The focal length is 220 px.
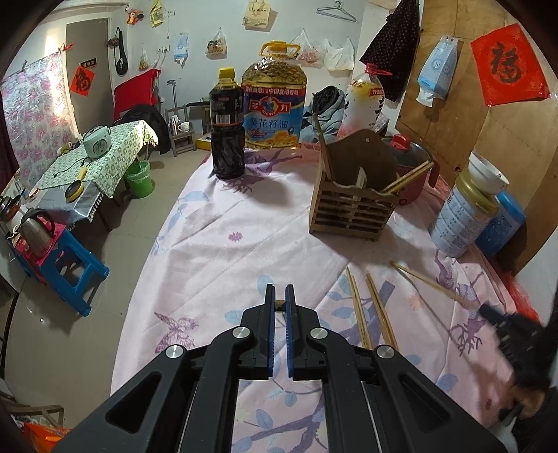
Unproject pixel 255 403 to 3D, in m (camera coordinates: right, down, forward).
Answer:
(-0.031, 0.210, 0.210)

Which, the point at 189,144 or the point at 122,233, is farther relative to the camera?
the point at 189,144

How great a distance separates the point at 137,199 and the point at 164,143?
86.0cm

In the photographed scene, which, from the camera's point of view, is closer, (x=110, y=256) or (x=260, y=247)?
(x=260, y=247)

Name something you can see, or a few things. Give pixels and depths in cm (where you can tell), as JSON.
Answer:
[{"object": "dark soy sauce bottle", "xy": [228, 129], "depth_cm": 41.4}, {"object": "slatted wooden utensil holder", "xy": [352, 206], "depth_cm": 35.3}, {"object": "white bowl", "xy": [487, 174]}, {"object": "large yellow oil jug", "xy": [276, 101], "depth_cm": 43.4}, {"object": "red lidded pot", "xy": [415, 164]}, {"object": "pink floral tablecloth", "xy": [244, 237], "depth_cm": 38.8}]

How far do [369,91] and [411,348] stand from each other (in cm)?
56.8

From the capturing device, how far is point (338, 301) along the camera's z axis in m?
0.319

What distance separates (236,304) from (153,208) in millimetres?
1539

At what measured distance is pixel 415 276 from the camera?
360 millimetres

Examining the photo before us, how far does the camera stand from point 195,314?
281 millimetres

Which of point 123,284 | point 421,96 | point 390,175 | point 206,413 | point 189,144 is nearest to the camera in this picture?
point 206,413

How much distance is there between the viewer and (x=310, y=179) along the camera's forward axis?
524mm

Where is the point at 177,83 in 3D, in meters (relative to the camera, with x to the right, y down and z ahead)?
(-1.243, -1.861, 1.886)

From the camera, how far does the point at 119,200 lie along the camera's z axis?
4.826ft

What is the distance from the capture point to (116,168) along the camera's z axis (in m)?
1.155

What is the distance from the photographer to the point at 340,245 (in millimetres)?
396

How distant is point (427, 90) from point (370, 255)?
896 millimetres

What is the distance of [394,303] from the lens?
0.320 meters
